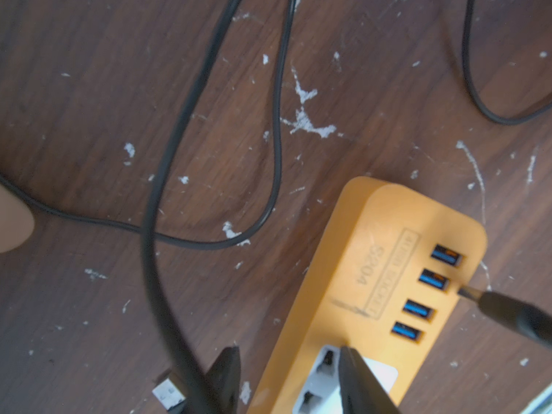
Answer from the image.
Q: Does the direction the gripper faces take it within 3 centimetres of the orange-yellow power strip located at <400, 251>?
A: no
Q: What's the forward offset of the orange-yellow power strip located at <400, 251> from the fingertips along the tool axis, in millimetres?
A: 13
